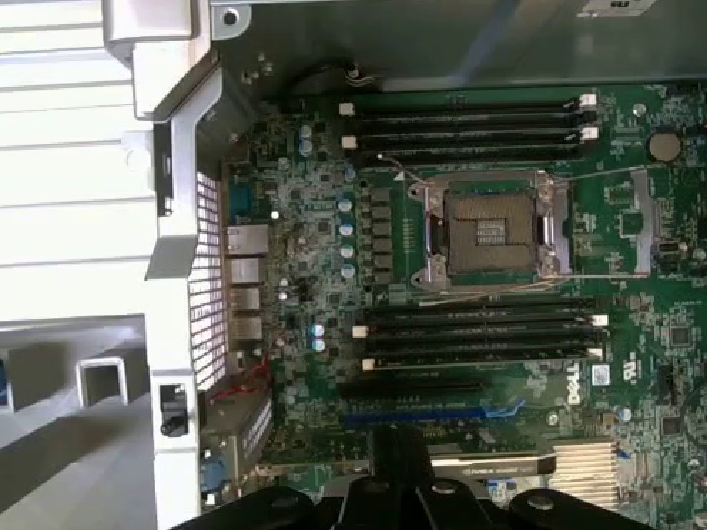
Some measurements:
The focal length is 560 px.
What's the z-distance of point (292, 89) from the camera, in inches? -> About 13.2 inches from the camera.
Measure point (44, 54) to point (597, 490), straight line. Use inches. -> Straight line: 18.2 inches.
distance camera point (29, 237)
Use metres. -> Its depth is about 0.374 metres.
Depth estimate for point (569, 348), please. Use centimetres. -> Depth: 34.7 centimetres.
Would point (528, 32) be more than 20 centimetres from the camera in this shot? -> Yes
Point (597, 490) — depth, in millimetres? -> It's about 354 millimetres away.
